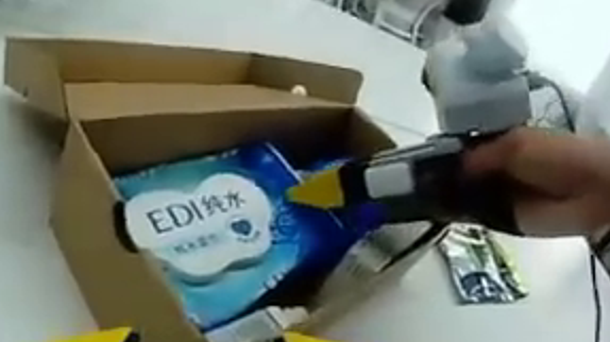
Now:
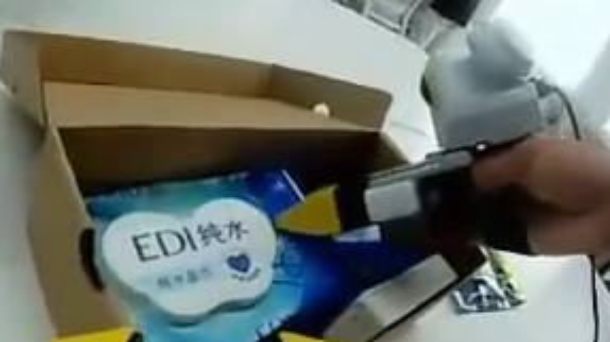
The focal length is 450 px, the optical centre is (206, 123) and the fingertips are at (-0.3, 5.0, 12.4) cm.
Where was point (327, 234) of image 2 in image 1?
[331, 207]
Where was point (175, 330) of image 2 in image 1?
[192, 289]
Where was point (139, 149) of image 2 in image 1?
[149, 136]
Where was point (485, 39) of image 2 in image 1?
[479, 33]
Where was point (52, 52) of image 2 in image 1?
[68, 55]
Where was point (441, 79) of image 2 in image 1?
[438, 71]
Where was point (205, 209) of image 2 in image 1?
[206, 183]
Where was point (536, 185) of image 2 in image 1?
[522, 170]
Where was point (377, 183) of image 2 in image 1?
[376, 163]
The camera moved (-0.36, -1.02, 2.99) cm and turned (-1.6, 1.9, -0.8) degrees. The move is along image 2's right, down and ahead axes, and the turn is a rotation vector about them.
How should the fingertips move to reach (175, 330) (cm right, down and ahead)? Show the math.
Match in image 1: (192, 289)
Lens distortion: too large to triangulate
Depth ≈ 21.3 cm
Right of the camera ≈ -1.6 cm
Down from the camera ≈ 10.6 cm
Offset = (right, down, depth) - fingertips = (-1.6, 10.6, 21.3) - (-0.3, 5.0, 12.4) = (-1.3, 5.6, 8.9) cm
Between the fingers? no
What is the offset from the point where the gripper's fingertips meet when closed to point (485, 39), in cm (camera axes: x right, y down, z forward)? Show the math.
Match in image 1: (479, 33)
Lens distortion: too large to triangulate
Depth ≈ 21.1 cm
Right of the camera ≈ 15.5 cm
Down from the camera ≈ -4.7 cm
Offset = (right, down, depth) - fingertips = (15.5, -4.7, 21.1) - (-0.3, 5.0, 12.4) = (15.8, -9.7, 8.7) cm
Between the fingers? no
